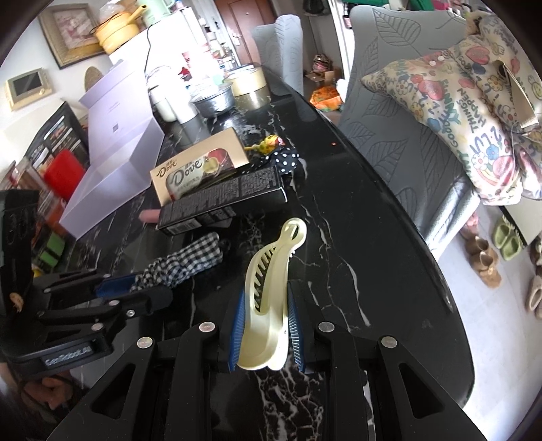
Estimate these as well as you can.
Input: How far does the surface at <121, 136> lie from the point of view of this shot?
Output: Maybe 15 inches.
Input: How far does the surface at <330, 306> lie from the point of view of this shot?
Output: Maybe 5 inches.
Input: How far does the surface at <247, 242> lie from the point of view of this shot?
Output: Maybe 7 inches.
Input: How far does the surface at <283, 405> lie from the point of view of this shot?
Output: Maybe 4 inches.
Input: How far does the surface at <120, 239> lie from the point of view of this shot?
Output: Maybe 9 inches.
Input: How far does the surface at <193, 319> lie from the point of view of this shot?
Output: Maybe 6 inches.
